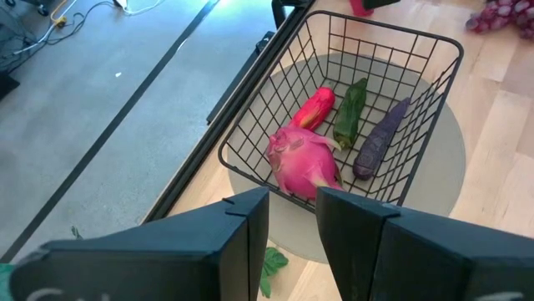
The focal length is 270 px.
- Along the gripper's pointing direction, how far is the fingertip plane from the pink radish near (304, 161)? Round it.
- Approx. 9 in.
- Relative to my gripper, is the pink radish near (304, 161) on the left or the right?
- Going by the photo, right.
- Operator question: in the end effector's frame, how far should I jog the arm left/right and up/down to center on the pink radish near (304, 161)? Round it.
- It's 1 in right and 3 in down in the gripper's frame.
